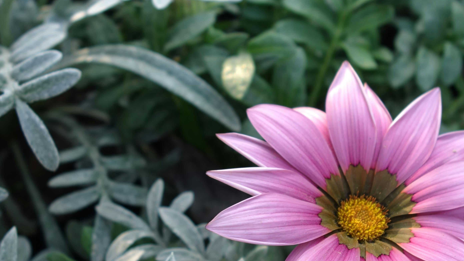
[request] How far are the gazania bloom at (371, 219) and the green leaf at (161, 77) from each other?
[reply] 9.0 cm.
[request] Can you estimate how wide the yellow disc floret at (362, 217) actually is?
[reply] 1.4 cm.
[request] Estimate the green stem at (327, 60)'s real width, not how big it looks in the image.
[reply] 0.3 cm.
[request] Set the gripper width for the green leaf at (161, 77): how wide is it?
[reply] 0.9 cm.
